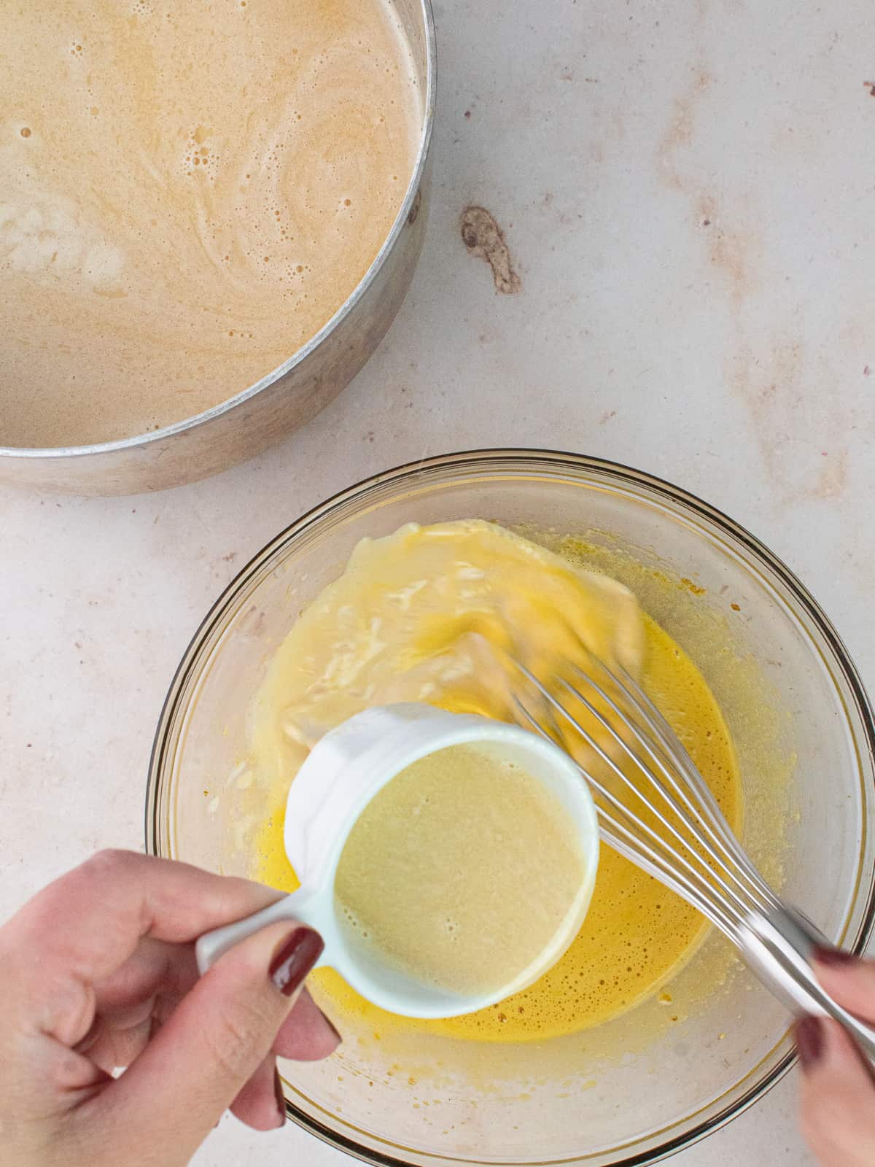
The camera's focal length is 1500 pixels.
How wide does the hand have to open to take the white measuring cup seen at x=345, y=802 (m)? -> 0.082 meters
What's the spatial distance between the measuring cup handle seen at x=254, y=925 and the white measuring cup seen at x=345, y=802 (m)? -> 0.038 meters
